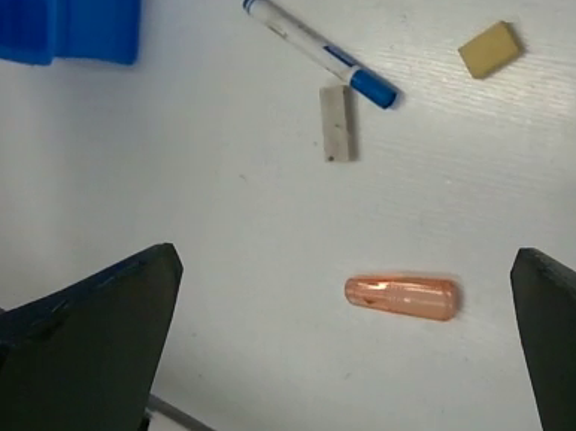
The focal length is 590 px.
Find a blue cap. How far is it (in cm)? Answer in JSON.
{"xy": [375, 90], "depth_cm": 39.6}
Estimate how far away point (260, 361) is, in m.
0.493
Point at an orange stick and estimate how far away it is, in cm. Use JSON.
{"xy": [400, 296], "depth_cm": 40.6}
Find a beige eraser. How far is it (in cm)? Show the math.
Location: (490, 51)
Edges: (466, 65), (517, 34)
Size in the image = √((517 - 466)² + (65 - 34)²) = 60 px
Actual size ≈ 3.5 cm
Depth = focal length × actual size / size in the image = 590 × 3.5 / 60 = 34.4 cm
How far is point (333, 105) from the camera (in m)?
0.416
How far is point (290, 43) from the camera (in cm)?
44.2
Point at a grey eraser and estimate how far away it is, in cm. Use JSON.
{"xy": [339, 123], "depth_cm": 41.6}
